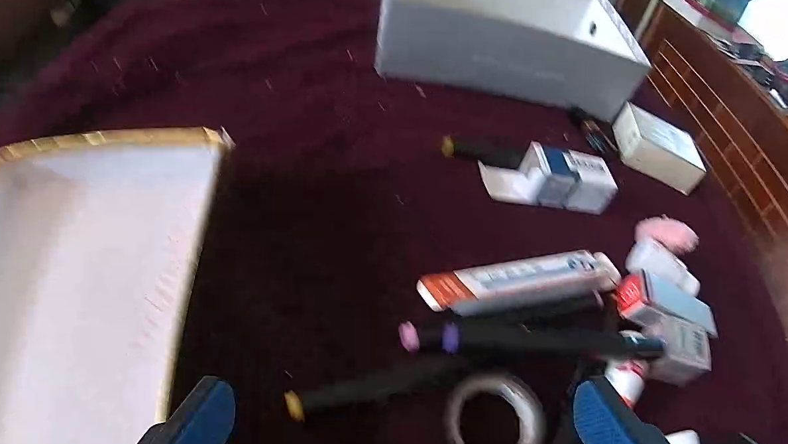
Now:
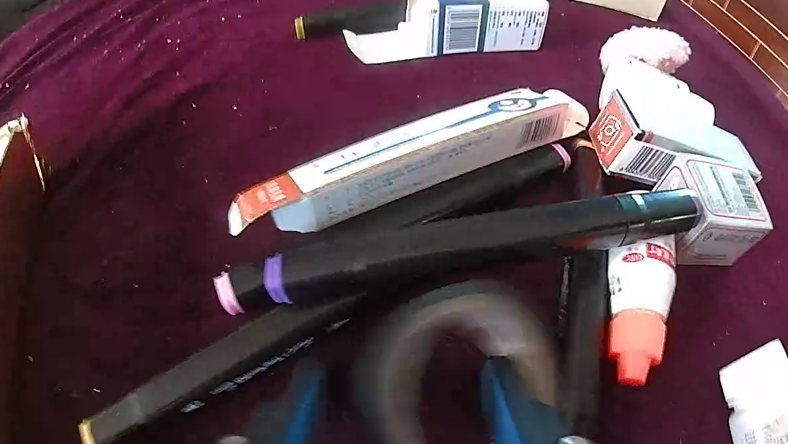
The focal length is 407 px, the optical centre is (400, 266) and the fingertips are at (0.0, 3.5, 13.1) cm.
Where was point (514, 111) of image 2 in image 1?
[581, 270]
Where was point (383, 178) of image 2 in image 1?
[510, 296]
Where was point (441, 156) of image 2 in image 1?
[540, 290]
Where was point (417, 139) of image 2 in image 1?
[530, 277]
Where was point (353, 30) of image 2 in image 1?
[485, 163]
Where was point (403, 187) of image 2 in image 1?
[516, 302]
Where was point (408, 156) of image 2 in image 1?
[525, 287]
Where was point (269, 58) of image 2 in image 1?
[423, 163]
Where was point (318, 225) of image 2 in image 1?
[469, 313]
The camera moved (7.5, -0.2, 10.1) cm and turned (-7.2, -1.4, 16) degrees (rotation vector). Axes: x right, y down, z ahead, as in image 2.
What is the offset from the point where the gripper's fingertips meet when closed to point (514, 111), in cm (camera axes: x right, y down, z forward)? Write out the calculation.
Same point in image 1: (581, 270)
Lens distortion: too large to triangulate
Depth by eye ≈ 14.8 cm
Right of the camera ≈ 4.5 cm
Down from the camera ≈ -6.1 cm
Offset = (right, down, depth) − fingertips = (4.5, -6.1, 14.8) − (0.0, 3.5, 13.1) = (4.5, -9.6, 1.7) cm
Between the fingers? no
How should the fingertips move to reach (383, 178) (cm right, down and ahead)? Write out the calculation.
Same point in image 1: (510, 296)
Lens distortion: small
Without the rotation = (510, 296) rotated by (7.2, 1.4, -16) degrees = (518, 212)
Disparity in x = 518 − 383 = 135 px
Pixels from centre = 518 − 400 = 118 px
Depth = (focal length × move right − pixels from centre × move ahead) ÷ disparity = (407 × 7.5 − 118 × 10.1) ÷ 135 = (3052.5 − 1191.8) ÷ 135 = 1860.7 ÷ 135 = 13.8 cm
Right of the camera = (x − centre x) × depth ÷ focal length = (383 − 400) × 13.8 ÷ 407 = -0.6 cm
Down from the camera = (y − centre y) × depth ÷ focal length = (178 − 266) × 13.8 ÷ 407 = -3.0 cm
Offset = (right, down, depth) − fingertips = (-0.6, -3.0, 13.8) − (0.0, 3.5, 13.1) = (-0.6, -6.5, 0.7) cm
Between the fingers? no
